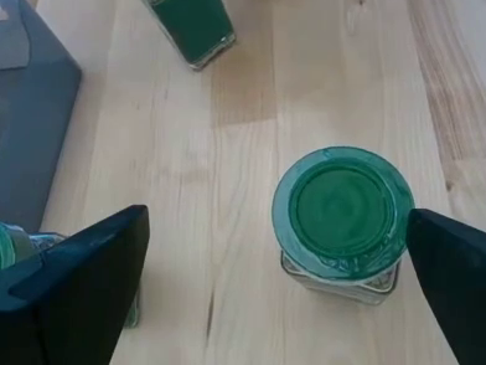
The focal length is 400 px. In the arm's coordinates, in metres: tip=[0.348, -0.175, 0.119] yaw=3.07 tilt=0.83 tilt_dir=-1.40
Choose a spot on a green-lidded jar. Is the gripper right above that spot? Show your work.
Green-lidded jar: pixel (342, 210)
Where the gripper would land: (279, 244)
Error right in the image ≈ 0.020 m
Error up in the image ≈ 0.009 m
Image right, in the arm's axes = (cos(yaw), sin(yaw)) = (cos(3.07), sin(3.07)) = (-0.997, 0.072)
Image up, in the arm's axes = (-sin(yaw), cos(yaw)) = (-0.072, -0.997)
Move = error right · image right + error up · image up = 0.020 · (-0.997, 0.072) + 0.009 · (-0.072, -0.997) = (-0.021, -0.008) m
Goal = tip + move = (0.348, -0.175) + (-0.021, -0.008) = (0.327, -0.183) m
Length of the move = √((-0.021)² + (-0.008)²) = 0.022 m
Lined up (within 0.02 m)? 0.022 ≥ 0.02, so no
